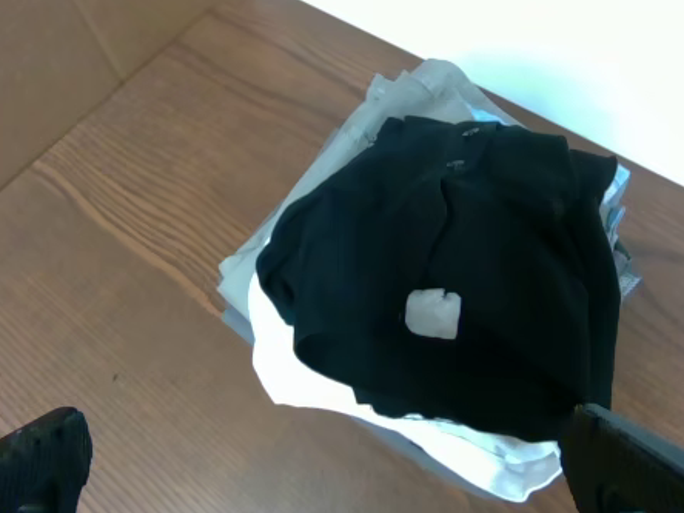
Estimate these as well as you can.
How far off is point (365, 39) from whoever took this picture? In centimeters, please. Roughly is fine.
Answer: 57 cm.
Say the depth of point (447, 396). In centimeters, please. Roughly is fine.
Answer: 27 cm.
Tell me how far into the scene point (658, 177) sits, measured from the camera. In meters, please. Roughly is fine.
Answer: 0.48 m.
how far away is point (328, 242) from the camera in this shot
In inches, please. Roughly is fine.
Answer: 12 in.
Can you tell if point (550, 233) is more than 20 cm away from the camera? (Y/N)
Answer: Y.
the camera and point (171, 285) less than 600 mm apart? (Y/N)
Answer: Y.
